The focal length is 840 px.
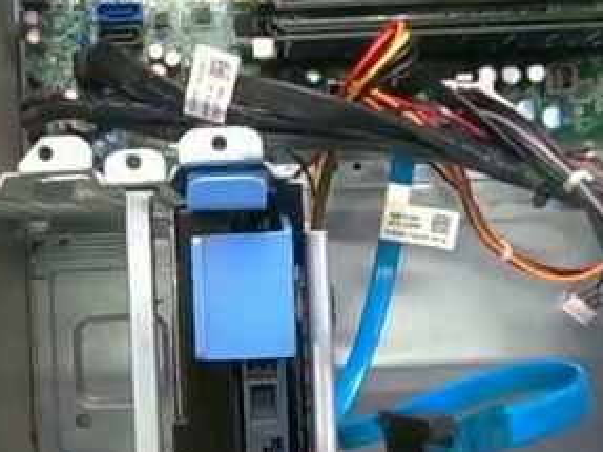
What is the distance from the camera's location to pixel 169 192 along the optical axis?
0.571ft

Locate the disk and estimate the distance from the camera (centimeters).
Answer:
[244, 293], 17.2 centimeters

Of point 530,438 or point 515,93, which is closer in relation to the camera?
point 530,438

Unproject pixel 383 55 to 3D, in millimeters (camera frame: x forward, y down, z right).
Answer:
(252, -50, 24)

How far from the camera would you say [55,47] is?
0.308 m

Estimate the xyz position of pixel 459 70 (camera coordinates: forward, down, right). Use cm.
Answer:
(31.1, -5.6, 5.7)

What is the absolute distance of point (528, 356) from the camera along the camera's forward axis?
33.1 cm

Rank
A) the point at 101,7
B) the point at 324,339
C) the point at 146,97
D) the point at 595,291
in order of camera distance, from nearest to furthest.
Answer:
the point at 324,339
the point at 146,97
the point at 101,7
the point at 595,291

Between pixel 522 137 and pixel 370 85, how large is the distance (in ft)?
0.160

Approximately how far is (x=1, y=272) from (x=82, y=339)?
57 millimetres

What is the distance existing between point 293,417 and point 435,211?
116mm

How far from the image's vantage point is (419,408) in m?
0.215

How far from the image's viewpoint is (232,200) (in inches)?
6.64

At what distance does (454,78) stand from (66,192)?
16.8cm

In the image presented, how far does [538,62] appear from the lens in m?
0.319

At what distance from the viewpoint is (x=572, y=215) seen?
1.098 feet

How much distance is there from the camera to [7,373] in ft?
0.898

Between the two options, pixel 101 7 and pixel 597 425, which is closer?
pixel 101 7
